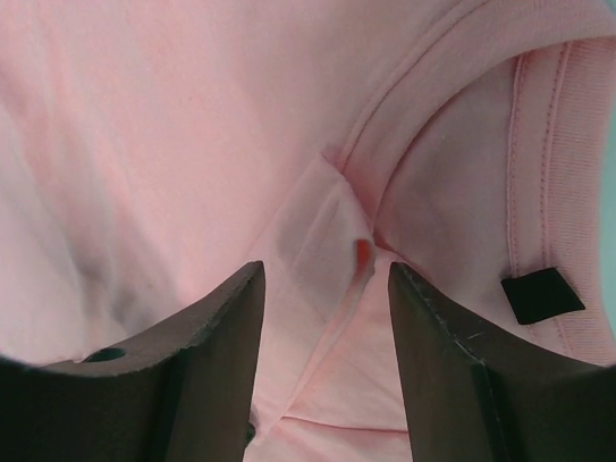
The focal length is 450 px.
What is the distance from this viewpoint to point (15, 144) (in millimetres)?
270

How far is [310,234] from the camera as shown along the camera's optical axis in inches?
6.18

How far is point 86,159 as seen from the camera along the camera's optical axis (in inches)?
9.20

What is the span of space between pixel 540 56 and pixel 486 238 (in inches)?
1.98

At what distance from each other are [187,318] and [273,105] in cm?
8.4

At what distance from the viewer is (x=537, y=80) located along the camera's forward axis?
4.11 inches

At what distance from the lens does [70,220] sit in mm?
270

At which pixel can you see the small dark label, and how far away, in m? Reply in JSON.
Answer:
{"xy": [541, 295], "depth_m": 0.123}

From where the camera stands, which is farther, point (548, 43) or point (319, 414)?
point (319, 414)

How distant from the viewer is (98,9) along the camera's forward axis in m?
0.183

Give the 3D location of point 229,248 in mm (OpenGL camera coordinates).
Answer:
(-35, -8, -200)

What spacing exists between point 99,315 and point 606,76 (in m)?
0.308

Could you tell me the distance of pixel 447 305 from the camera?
0.322 feet

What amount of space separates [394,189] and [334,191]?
0.021 meters

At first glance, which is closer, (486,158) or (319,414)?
(486,158)

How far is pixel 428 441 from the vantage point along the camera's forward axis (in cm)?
9.3

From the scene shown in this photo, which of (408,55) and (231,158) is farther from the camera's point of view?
(231,158)

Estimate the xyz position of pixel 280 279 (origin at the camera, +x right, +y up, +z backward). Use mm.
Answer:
(-11, -19, -174)
